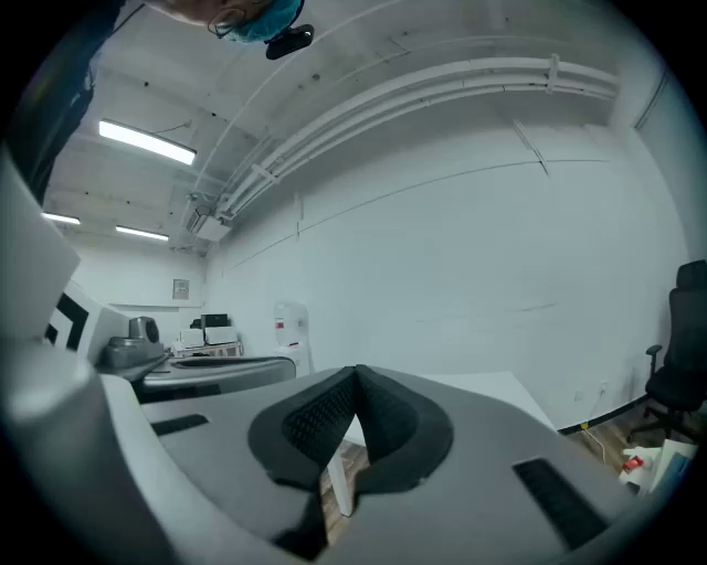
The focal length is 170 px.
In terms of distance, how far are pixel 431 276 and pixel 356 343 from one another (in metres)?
0.818

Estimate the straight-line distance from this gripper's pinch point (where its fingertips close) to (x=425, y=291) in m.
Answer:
1.148

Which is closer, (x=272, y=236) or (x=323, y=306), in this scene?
(x=323, y=306)

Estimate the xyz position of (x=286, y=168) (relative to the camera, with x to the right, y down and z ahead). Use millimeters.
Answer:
(-773, -1278, 1573)

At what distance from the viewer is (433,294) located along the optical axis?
111.1 centimetres

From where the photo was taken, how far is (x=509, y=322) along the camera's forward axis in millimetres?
835

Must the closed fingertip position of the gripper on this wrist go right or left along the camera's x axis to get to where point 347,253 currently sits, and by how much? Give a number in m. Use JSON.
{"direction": "left", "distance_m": 0.072}

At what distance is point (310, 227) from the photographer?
5.844 feet

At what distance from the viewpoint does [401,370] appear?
116.5cm

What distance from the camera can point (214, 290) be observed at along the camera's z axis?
3401 mm

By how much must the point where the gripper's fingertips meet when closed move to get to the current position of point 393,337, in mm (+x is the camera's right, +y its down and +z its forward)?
(294, 361, 1118)

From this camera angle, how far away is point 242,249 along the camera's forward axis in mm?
2680

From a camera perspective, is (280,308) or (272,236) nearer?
(280,308)

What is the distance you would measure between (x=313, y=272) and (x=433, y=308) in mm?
1191

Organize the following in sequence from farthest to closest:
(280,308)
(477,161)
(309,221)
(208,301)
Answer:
(208,301) > (309,221) > (280,308) > (477,161)

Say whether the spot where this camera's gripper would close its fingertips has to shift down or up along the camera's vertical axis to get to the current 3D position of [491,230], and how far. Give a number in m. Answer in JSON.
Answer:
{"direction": "up", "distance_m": 0.414}

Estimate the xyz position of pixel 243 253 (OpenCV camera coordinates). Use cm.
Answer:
(-200.4, -52.7, 263.5)

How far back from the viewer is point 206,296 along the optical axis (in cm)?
385.6

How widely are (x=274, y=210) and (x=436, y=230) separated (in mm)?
2227

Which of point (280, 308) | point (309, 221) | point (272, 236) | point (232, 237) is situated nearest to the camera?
point (280, 308)

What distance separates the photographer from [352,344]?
139.8cm

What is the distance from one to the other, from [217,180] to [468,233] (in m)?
3.515

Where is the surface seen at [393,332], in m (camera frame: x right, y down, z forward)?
(0.287, 0.381, 1.230)

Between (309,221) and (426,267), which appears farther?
(309,221)

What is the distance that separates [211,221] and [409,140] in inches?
129.56

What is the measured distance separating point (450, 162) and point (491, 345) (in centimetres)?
141.7

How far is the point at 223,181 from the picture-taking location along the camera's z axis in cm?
213.4
